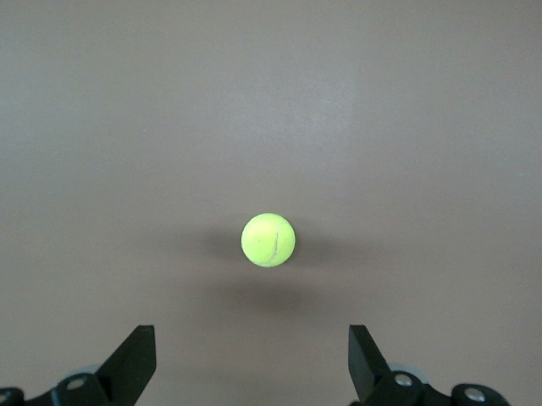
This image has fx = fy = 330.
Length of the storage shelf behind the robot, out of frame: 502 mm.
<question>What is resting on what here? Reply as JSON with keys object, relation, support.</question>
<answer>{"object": "tennis ball", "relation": "on", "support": "plain grey surface"}</answer>
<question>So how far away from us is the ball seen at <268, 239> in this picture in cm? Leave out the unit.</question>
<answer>38.2</answer>
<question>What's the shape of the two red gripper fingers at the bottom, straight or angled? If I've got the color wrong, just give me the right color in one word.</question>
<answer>Black</answer>
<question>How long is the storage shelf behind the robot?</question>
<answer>502 mm</answer>
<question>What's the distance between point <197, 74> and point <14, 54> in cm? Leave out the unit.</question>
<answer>24.4</answer>
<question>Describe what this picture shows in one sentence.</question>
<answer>A bright yellow-green tennis ball sits on a plain grey surface, with two black gripper fingers visible at the bottom edge.</answer>
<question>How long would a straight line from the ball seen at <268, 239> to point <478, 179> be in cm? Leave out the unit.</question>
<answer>27.9</answer>
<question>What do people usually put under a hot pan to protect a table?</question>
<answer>A trivet or heat-proof mat</answer>
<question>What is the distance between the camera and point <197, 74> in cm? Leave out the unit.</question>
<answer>42.0</answer>
